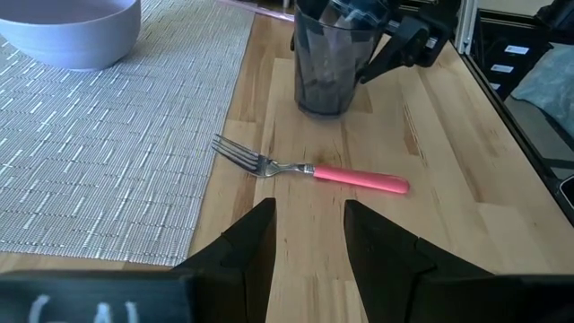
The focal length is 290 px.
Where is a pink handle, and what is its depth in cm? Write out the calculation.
Position in the image: (383, 182)
Edges: (314, 169), (408, 186)
Size in the image = √((408 − 314)² + (186 − 169)²) = 96 px
Physical size ≈ 9.3 cm
Distance = focal length × physical size / size in the image = 290 × 9.3 / 96 = 28.1 cm
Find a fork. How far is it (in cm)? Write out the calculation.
Position in the image: (256, 162)
Edges: (214, 150), (401, 193)
Size in the image = √((401 − 214)² + (193 − 150)²) = 192 px
Physical size ≈ 19.2 cm
Distance = focal length × physical size / size in the image = 290 × 19.2 / 192 = 29.0 cm
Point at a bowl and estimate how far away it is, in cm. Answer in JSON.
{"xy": [74, 34], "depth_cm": 28.6}
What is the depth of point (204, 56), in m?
0.406
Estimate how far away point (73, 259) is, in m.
0.211
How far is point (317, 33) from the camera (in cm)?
27.1
